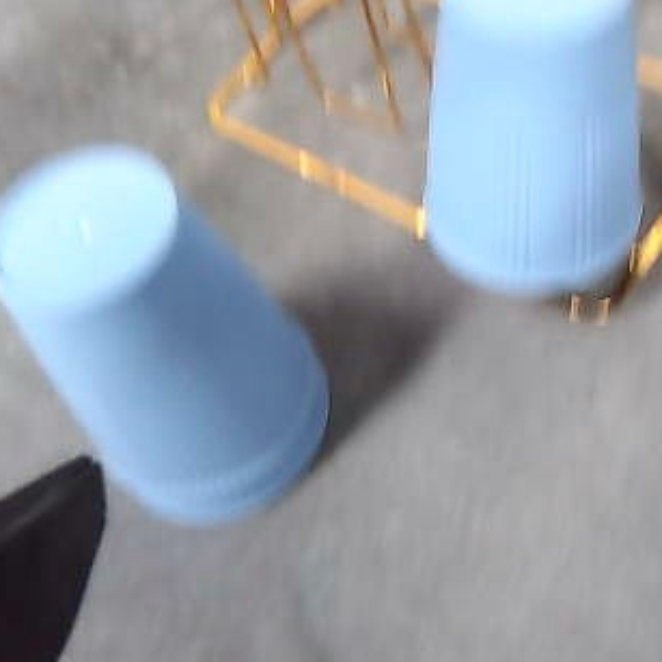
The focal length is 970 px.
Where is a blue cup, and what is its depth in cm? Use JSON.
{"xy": [190, 378], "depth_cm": 29.6}
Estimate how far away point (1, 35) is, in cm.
53.0
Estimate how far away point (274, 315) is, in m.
0.33
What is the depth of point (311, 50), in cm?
49.0
